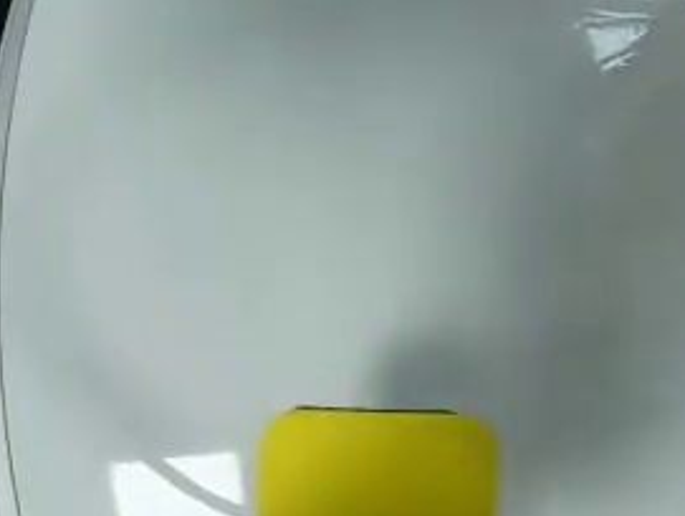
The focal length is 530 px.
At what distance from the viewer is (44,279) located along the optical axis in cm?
20.2

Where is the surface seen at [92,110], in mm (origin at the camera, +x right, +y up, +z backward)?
(-114, 73, -221)

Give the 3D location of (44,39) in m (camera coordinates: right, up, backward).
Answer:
(-0.156, 0.125, -0.236)

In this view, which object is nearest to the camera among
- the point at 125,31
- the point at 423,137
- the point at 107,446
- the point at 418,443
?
the point at 418,443

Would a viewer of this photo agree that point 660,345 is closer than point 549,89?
Yes

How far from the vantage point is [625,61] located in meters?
0.221

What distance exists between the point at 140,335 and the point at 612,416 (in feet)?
0.613

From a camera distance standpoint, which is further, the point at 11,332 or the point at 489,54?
the point at 489,54

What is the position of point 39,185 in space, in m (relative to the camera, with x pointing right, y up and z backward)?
(-0.136, 0.039, -0.213)

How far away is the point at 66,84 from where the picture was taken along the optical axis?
22.6cm

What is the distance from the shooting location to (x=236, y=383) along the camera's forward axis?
189 mm

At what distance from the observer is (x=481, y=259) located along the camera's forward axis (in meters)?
0.197

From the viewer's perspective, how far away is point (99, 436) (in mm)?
185

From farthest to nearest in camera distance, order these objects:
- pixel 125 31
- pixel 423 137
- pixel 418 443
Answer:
pixel 125 31 → pixel 423 137 → pixel 418 443

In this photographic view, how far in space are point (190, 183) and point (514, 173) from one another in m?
0.129

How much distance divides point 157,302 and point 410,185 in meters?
0.107

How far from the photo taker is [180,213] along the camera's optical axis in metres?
0.206

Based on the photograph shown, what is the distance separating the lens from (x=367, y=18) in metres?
0.227

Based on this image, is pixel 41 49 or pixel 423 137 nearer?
pixel 423 137

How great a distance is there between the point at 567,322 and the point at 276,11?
0.186 meters

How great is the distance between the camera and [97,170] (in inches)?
8.38

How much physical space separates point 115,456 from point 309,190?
0.128m

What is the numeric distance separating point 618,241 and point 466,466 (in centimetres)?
14.0
